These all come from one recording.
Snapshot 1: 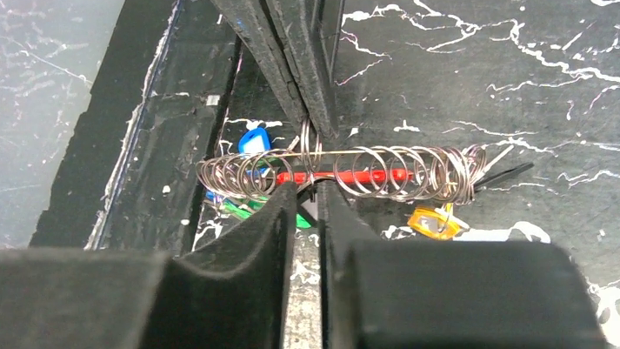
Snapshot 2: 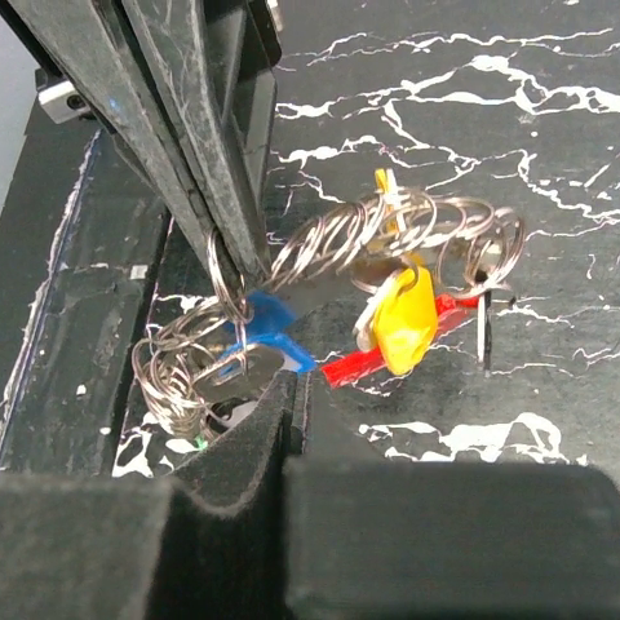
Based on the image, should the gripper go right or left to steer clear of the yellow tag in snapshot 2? Left.
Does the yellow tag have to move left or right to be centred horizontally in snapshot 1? Left.
